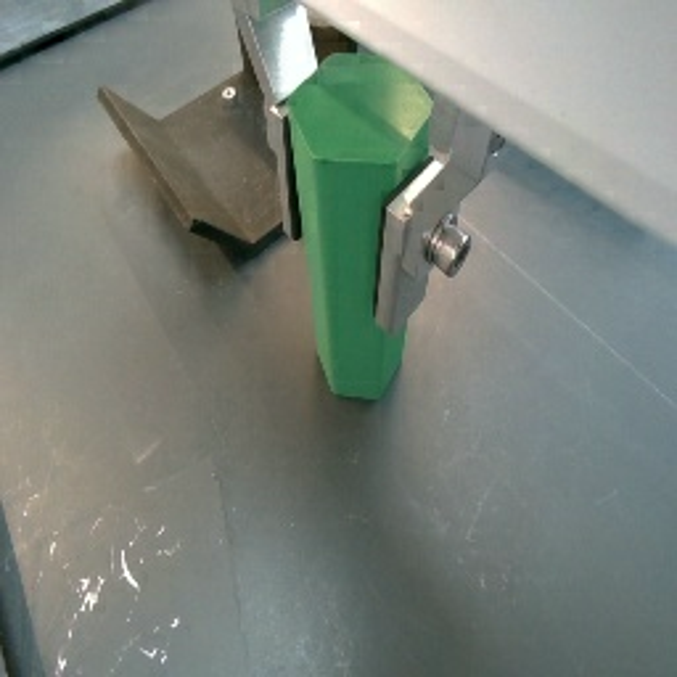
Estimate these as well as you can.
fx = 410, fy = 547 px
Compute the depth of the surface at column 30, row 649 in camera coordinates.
~5.9 inches.
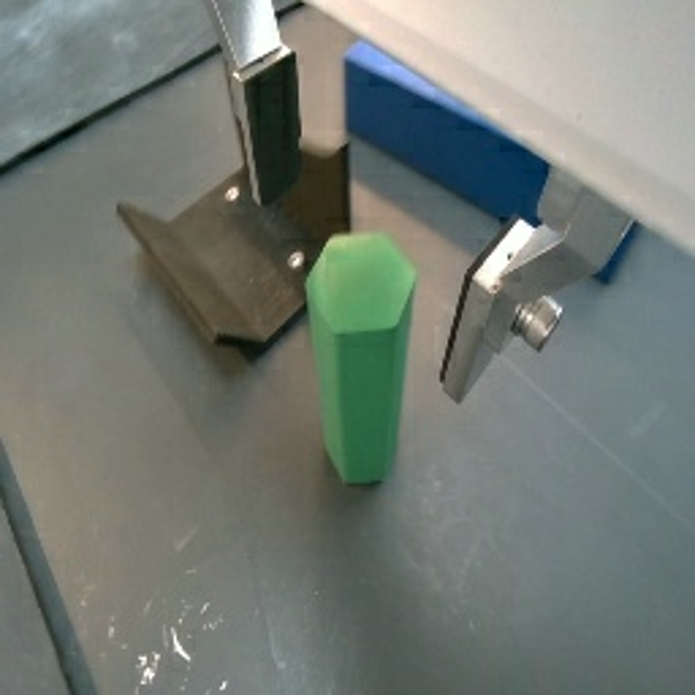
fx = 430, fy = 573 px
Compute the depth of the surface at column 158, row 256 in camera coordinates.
~10.2 inches.
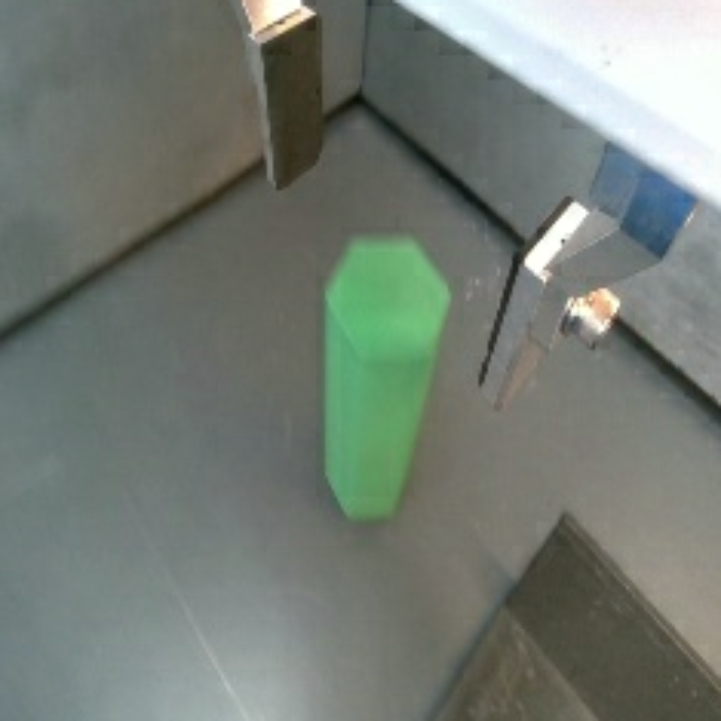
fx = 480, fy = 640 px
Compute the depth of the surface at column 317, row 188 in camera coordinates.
~12.9 inches.
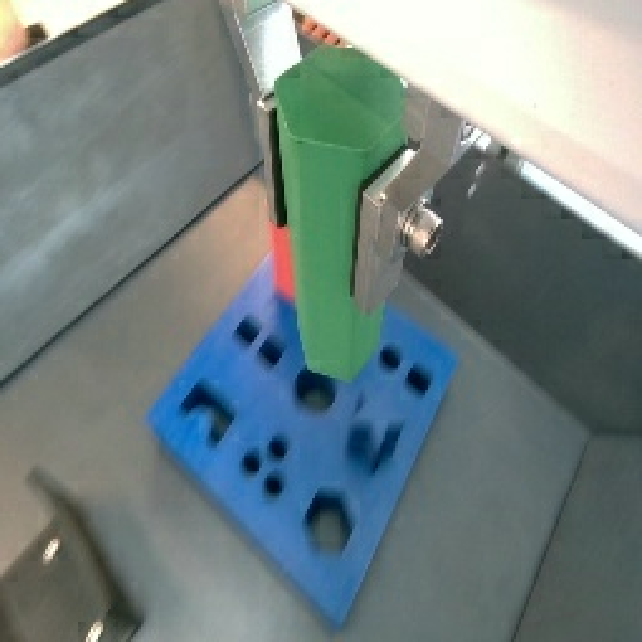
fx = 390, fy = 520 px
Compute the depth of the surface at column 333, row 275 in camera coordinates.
~5.6 inches.
